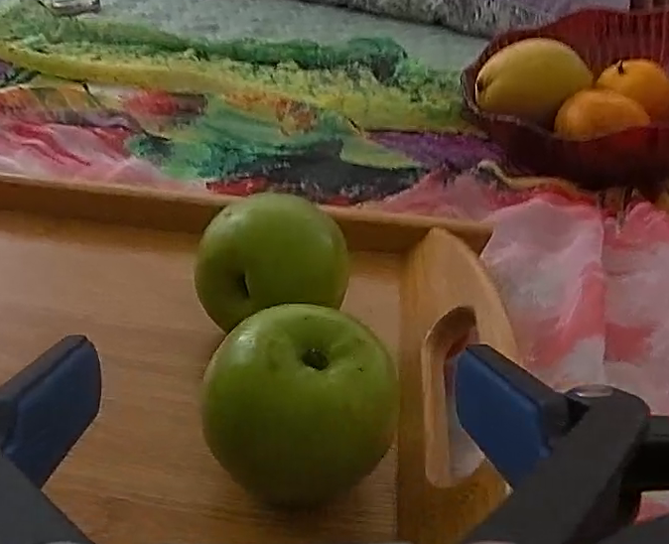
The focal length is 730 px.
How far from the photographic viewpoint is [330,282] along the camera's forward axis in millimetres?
259

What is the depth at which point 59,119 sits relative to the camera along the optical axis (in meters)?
0.467

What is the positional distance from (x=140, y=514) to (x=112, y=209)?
181mm

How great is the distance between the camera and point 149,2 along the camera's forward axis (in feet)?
2.830

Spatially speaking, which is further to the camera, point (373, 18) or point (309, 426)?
point (373, 18)

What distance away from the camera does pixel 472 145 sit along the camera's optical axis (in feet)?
1.527

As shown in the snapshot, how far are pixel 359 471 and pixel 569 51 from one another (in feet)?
1.277

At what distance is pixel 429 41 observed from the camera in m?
0.760

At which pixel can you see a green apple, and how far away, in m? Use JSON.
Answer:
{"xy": [300, 405], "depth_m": 0.193}

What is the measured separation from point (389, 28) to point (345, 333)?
669mm

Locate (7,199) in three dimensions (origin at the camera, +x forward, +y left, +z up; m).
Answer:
(0.348, 0.165, 0.034)

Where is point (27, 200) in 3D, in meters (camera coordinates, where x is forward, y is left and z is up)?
(0.348, 0.153, 0.033)

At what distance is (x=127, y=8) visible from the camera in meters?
0.822

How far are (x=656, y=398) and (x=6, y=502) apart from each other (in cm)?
26.2

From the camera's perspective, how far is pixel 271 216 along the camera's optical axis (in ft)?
0.854

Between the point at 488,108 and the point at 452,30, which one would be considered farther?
the point at 452,30

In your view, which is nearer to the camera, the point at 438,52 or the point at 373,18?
the point at 438,52

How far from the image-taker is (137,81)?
1.777 feet
